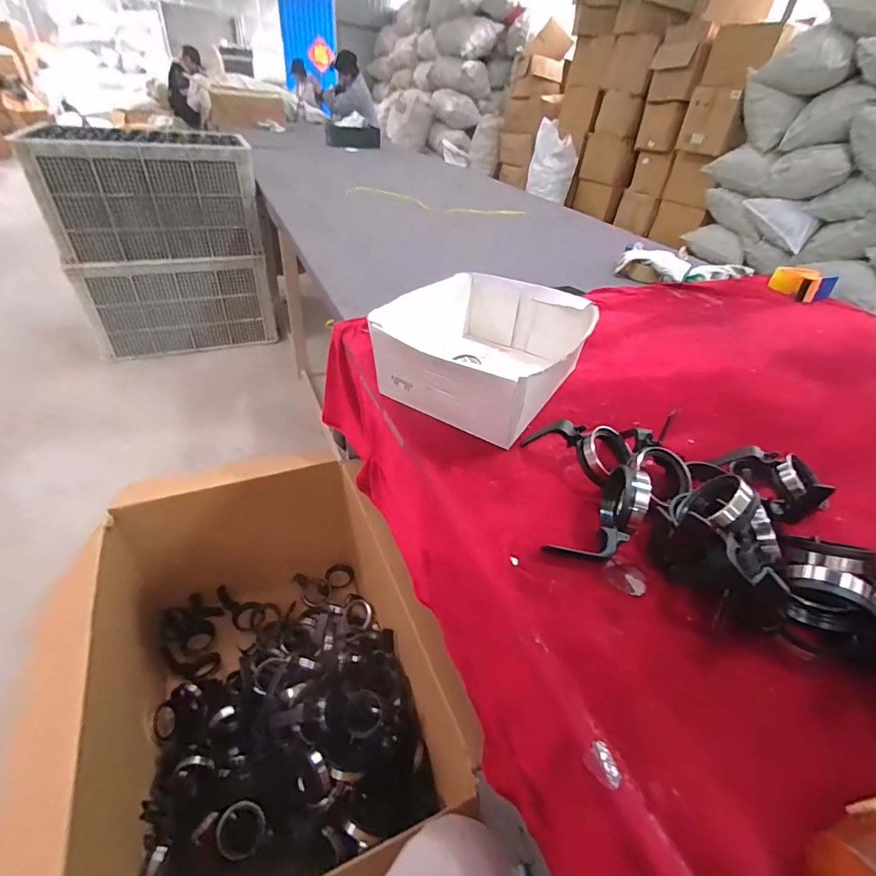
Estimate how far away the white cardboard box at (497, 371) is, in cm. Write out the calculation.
Edge pixels: (368, 314), (554, 395)
Real size ≈ 30.8 cm
Size in the image = √((554 − 368)² + (395 − 314)²) = 203 px
Focal length ≈ 440 px
Distance from the camera = focal length × real size / size in the image = 440 × 30.8 / 203 = 66.8 cm
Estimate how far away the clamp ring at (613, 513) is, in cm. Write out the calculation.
Edge pixels: (644, 471), (564, 556)
Real size ≈ 11.9 cm
Size in the image = √((644 − 564)² + (556 − 471)²) = 117 px
Distance from the camera = focal length × real size / size in the image = 440 × 11.9 / 117 = 44.8 cm
